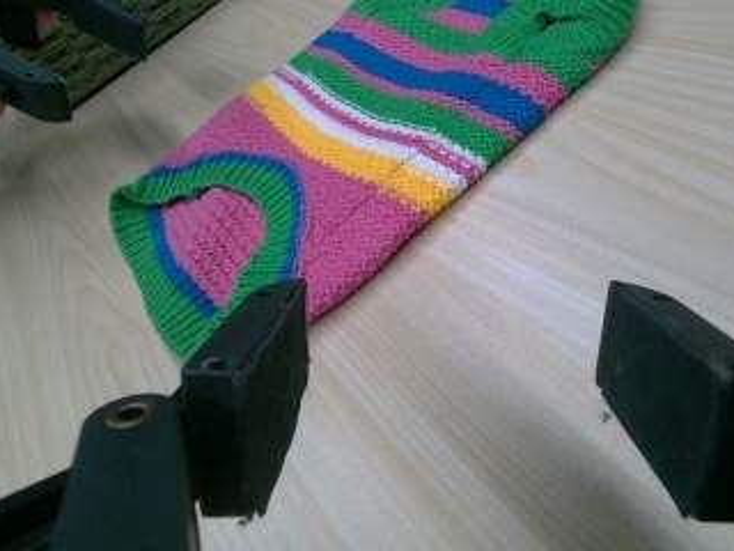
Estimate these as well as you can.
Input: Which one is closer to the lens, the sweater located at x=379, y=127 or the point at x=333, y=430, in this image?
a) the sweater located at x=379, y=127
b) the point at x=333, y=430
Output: b
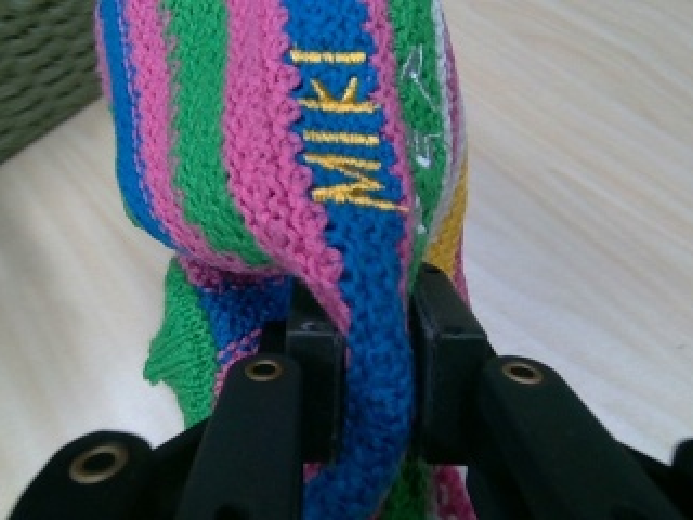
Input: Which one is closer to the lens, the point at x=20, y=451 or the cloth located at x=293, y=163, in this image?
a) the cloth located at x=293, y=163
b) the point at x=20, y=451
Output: a
